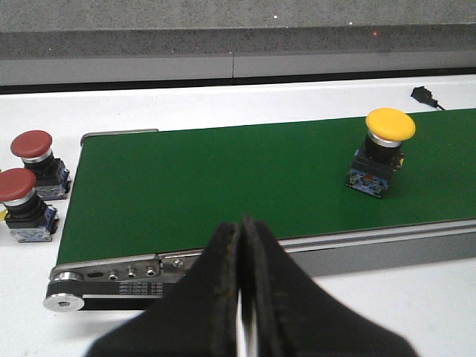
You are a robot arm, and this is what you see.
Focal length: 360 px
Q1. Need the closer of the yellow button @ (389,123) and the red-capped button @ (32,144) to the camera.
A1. yellow button

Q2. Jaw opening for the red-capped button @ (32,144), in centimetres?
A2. 4

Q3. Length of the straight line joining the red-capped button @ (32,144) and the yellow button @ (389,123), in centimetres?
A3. 33

